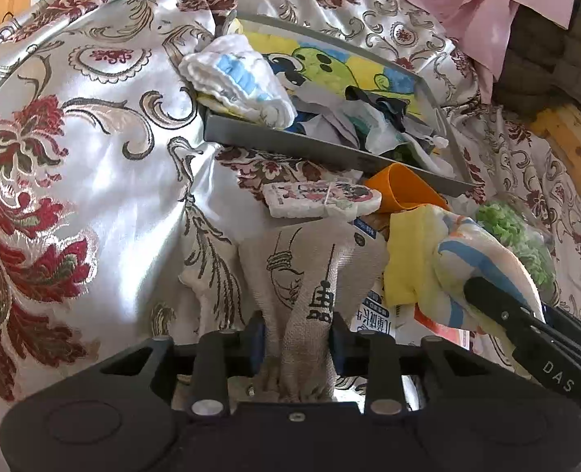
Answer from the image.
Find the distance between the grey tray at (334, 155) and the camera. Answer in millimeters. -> 297
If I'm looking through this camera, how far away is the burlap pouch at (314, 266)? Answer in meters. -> 0.149
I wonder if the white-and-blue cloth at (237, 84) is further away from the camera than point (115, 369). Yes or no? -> yes
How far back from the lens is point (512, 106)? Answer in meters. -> 0.619
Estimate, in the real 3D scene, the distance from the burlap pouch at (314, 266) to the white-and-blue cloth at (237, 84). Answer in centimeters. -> 17.5
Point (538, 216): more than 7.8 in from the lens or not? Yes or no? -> yes
